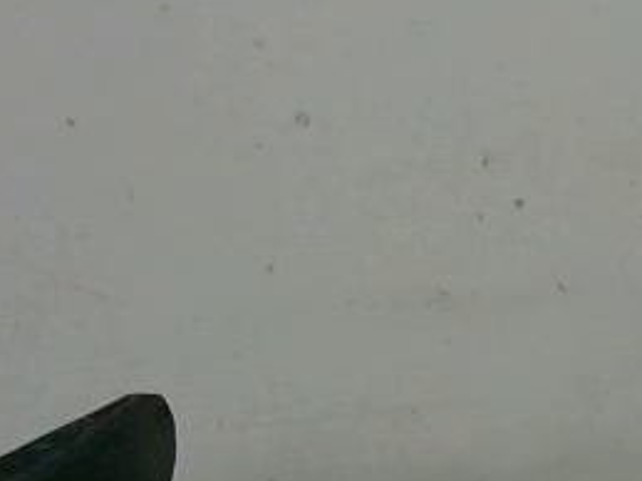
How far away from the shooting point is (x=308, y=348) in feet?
1.289

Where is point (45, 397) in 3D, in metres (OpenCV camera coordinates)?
(-0.095, 0.056, 0.360)

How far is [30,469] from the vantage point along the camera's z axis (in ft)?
0.378

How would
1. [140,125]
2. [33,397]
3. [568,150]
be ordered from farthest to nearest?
[568,150] → [140,125] → [33,397]

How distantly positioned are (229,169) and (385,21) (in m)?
0.133

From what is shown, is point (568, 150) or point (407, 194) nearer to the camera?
point (407, 194)

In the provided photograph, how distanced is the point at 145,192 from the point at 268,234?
0.052 meters

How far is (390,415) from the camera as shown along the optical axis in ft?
1.259

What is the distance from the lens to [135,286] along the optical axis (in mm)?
392

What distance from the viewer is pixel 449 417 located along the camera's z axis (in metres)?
0.389

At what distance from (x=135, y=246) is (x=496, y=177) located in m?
0.173

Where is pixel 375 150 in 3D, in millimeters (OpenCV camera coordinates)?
(26, -42, 459)

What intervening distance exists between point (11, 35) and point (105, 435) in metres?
0.350

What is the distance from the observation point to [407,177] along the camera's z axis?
453 mm

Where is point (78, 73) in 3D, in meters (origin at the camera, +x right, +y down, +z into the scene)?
(-0.101, -0.071, 0.444)

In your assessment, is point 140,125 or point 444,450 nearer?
point 444,450

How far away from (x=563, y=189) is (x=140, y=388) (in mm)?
227

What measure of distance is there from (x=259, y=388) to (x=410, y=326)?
7.1cm

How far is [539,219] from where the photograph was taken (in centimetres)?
45.9

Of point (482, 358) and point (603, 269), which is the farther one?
point (603, 269)

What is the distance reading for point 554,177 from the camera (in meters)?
0.476

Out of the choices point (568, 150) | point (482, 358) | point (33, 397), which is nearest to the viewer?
point (33, 397)

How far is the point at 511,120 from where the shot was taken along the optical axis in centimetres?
49.0
